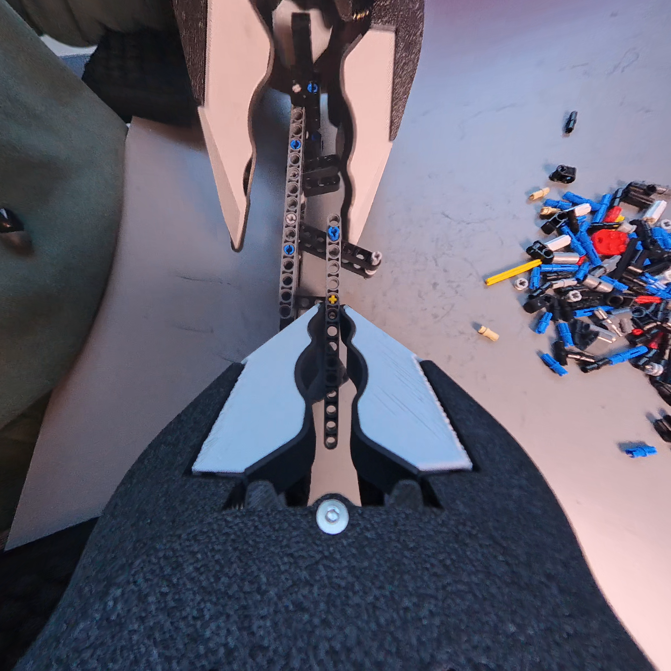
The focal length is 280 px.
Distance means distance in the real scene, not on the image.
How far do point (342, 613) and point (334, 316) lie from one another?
0.372 ft

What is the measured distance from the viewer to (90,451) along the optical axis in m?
0.184

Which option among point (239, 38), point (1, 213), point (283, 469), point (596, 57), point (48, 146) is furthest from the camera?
point (596, 57)

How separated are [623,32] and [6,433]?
1.832 feet

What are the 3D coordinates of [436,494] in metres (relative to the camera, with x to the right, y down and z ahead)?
(0.021, 0.033, 0.059)

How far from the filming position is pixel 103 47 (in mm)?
232

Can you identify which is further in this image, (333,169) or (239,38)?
(333,169)

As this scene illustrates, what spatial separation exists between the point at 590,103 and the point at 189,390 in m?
0.371

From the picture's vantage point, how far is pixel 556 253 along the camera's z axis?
190 mm

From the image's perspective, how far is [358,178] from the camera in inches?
5.90

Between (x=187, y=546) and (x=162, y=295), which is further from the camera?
(x=162, y=295)

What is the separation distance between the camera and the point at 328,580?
4.4 cm

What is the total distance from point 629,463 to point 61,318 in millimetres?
363

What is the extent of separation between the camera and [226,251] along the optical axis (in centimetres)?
21.0

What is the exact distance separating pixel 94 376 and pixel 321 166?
205 millimetres

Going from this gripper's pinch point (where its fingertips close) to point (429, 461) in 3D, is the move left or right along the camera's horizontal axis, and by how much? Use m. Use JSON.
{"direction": "right", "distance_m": 0.022}

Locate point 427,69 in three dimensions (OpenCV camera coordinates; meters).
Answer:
(0.077, -0.223, 0.236)

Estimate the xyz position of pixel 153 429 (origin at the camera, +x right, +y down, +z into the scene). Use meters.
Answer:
(-0.120, 0.062, 0.185)

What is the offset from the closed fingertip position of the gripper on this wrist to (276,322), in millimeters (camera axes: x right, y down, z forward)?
(-41, 5, 44)

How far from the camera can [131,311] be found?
20.4 centimetres

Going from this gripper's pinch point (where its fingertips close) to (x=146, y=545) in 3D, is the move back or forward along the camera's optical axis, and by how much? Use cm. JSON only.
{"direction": "back", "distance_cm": 10.2}

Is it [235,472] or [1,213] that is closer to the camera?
[235,472]

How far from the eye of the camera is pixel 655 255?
0.186 meters

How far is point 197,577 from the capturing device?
0.044 m

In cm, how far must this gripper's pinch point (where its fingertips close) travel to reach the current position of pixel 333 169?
8.1

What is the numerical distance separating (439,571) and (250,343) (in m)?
0.171

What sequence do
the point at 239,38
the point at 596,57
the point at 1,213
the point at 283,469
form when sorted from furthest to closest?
1. the point at 596,57
2. the point at 1,213
3. the point at 239,38
4. the point at 283,469
